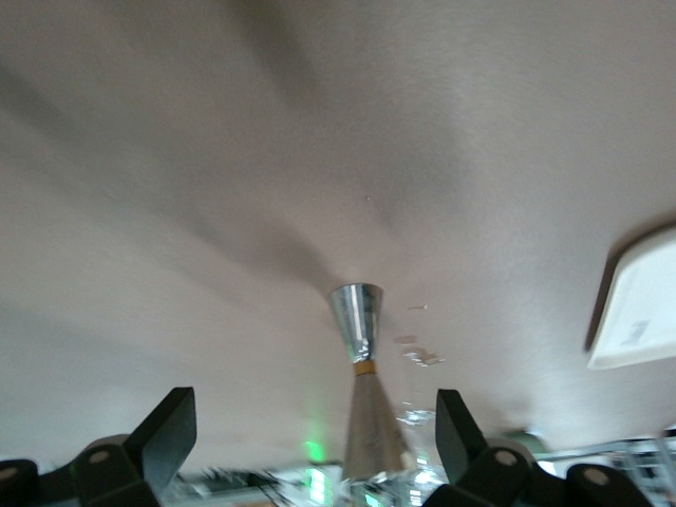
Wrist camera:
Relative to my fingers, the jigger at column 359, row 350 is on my right.
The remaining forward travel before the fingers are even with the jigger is 4.1 inches.
